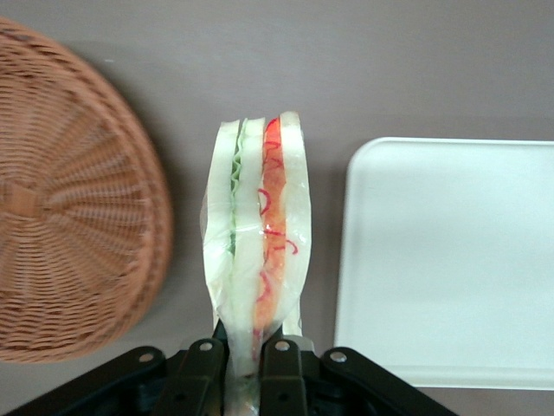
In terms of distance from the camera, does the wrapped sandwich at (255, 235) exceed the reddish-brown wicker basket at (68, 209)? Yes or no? No
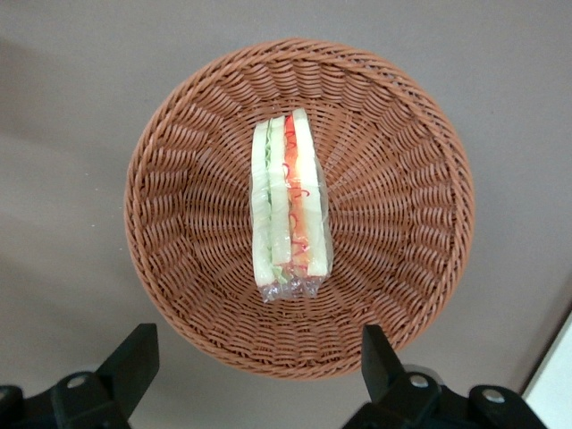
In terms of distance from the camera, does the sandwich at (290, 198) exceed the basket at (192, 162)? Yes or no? No
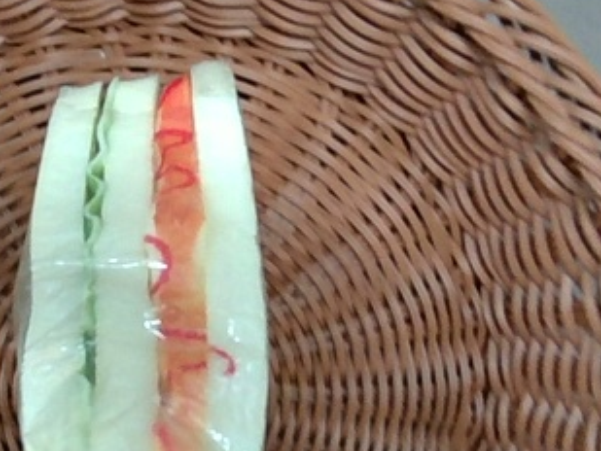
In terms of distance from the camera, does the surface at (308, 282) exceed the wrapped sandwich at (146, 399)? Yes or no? Yes
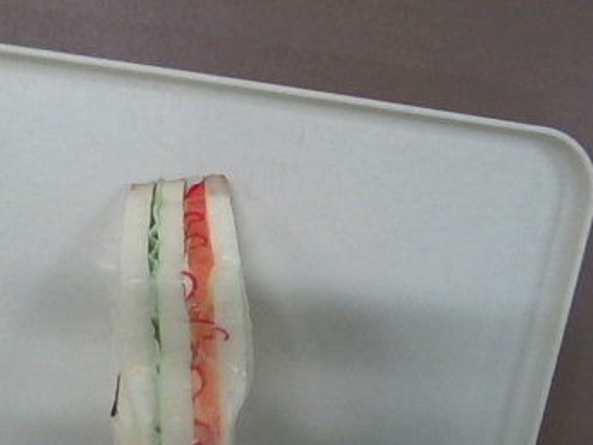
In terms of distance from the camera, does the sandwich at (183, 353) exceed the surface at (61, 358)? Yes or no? No
